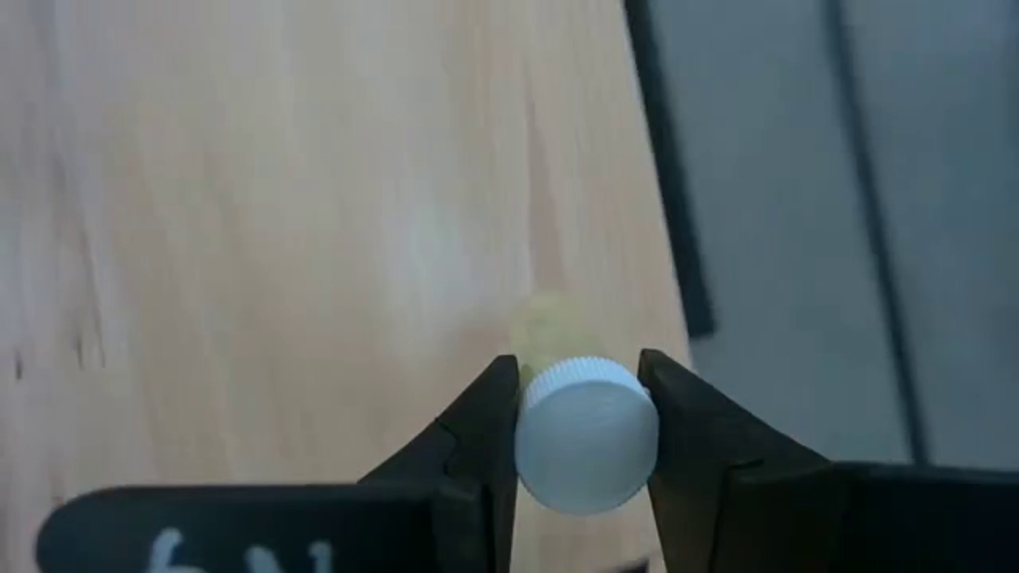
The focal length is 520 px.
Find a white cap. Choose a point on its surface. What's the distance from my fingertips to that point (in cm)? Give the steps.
Where the fingertips would meet: at (566, 379), depth: about 10.9 cm
White cap: at (589, 414), depth: about 8.8 cm
Ahead = object depth - fingertip depth = 8.8 - 10.9 = -2.1 cm
Right of the fingertips: about 0.2 cm
Down from the fingertips: about 0.2 cm
Straight-line distance = sqrt(ahead^2 + right^2 + down^2) = sqrt((-2.1)^2 + 0.2^2 + 0.2^2) = 2.1 cm
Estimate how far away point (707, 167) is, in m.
1.221
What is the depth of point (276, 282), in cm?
17.2
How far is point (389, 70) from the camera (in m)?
0.187
